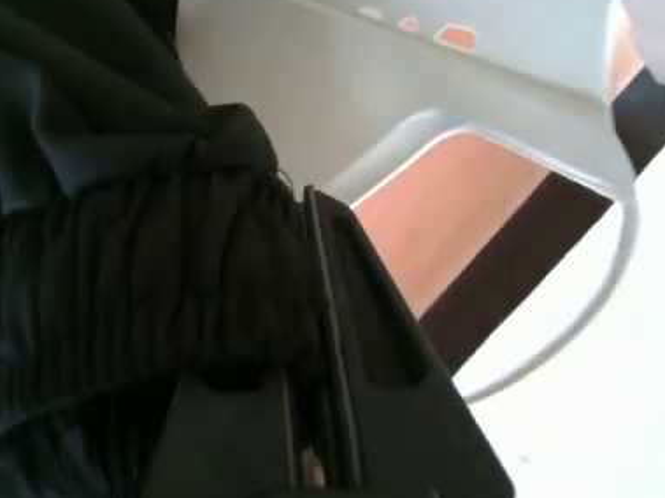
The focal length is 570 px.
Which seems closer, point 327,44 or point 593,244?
point 327,44

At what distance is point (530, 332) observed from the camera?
69.4 centimetres

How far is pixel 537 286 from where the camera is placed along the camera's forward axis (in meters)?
0.717

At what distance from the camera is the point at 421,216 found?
2.305 ft

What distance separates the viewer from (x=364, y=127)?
0.906 ft

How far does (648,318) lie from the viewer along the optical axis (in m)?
0.627

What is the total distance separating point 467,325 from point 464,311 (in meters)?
0.021

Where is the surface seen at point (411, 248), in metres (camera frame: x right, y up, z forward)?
(0.093, 0.001, 0.715)

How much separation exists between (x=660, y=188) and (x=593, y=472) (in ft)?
1.062

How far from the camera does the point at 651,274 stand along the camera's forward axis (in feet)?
2.129

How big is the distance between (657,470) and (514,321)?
206 millimetres

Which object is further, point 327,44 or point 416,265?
point 416,265

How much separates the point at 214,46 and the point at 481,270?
19.56 inches

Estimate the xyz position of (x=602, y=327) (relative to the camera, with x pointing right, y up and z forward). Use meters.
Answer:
(0.281, -0.082, 0.648)

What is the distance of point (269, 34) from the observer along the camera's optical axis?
0.358 m

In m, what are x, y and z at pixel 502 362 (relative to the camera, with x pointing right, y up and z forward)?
(0.192, -0.129, 0.693)

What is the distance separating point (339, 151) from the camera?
0.274 meters

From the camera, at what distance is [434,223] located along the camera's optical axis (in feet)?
2.350

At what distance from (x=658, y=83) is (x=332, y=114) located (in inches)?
24.93

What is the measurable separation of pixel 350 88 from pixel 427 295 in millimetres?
501
